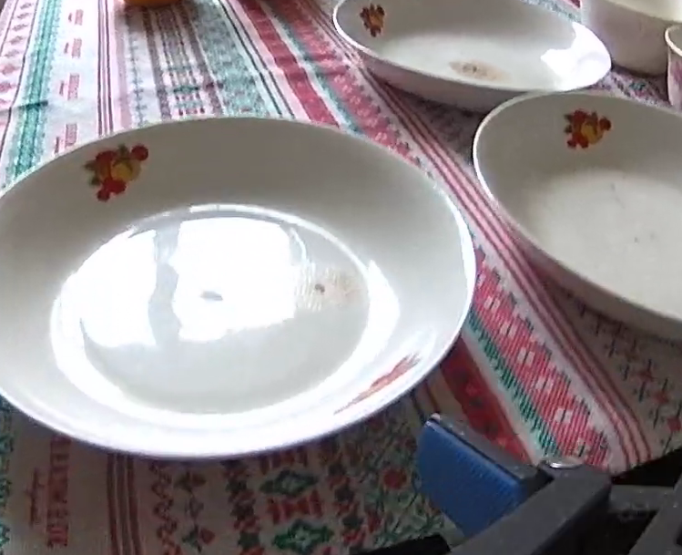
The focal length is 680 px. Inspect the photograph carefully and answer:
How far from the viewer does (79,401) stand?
19.4 cm

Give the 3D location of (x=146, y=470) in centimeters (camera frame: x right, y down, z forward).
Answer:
(-5.7, 5.8, 19.2)

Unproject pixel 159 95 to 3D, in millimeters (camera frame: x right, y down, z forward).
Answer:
(-105, -108, 382)

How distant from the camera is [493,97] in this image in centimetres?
35.2

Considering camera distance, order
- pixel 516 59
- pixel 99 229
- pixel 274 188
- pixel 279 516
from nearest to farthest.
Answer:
pixel 279 516 → pixel 99 229 → pixel 274 188 → pixel 516 59

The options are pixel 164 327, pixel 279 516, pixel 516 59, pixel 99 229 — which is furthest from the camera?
pixel 516 59

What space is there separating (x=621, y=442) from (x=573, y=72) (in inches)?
11.12

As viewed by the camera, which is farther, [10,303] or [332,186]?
[332,186]

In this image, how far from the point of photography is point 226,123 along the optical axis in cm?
29.7

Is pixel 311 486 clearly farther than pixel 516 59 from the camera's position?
No

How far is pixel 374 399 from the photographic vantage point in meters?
0.184

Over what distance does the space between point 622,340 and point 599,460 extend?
0.195 feet

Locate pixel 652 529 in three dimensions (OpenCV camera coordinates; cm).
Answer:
(4.2, 3.2, 7.8)

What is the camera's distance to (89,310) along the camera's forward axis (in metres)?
0.236

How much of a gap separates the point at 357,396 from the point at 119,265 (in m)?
0.114

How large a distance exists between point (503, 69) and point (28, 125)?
0.301 metres

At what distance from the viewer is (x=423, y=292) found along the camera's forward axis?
237mm

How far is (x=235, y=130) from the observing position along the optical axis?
297mm

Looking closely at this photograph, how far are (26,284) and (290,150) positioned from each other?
127 millimetres

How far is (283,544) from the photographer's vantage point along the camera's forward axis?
0.586 feet

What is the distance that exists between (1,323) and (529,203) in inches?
9.03

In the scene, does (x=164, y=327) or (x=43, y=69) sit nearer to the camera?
(x=164, y=327)

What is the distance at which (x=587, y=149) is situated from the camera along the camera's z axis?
1.123 ft
